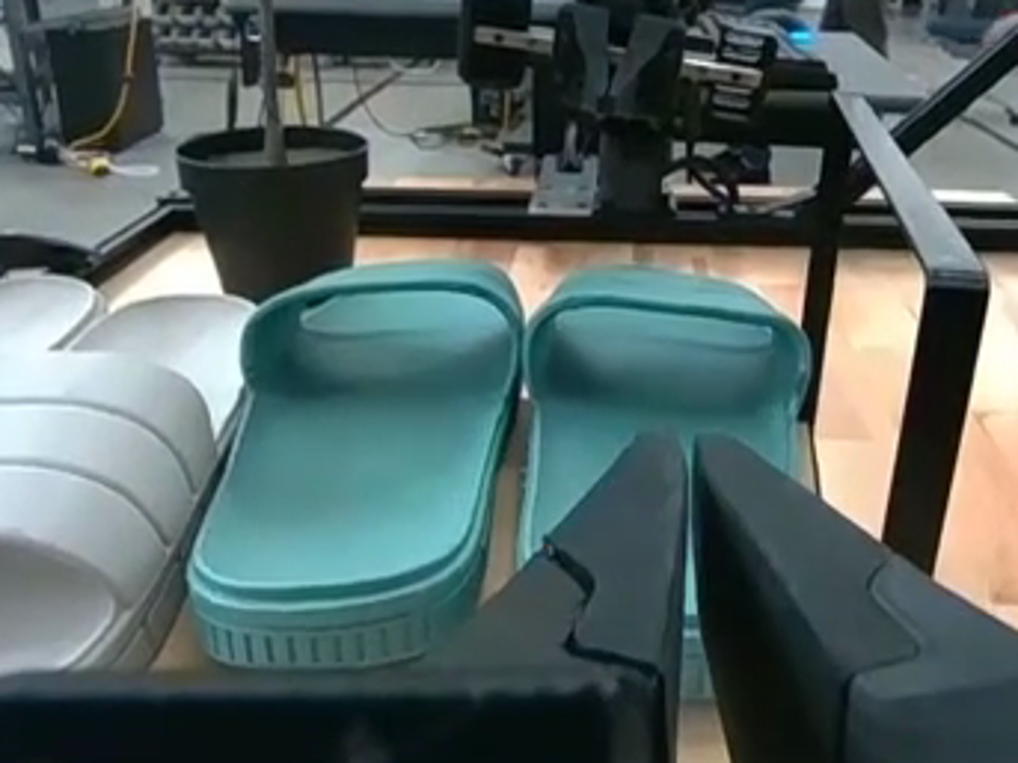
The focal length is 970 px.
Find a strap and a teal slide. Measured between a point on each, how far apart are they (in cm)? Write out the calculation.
Strap: pixel (46, 515), depth: about 26.3 cm
Teal slide: pixel (666, 354), depth: about 35.1 cm
Difference in the image plane: about 18.1 cm
Depth difference = 35.1 - 26.3 = 8.8 cm
Total distance = sqrt(difference in the image plane^2 + depth difference^2) = sqrt(18.1^2 + 8.8^2) = 20.1 cm
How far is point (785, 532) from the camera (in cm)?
7.8
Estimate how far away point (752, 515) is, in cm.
8.2
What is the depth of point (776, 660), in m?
0.071
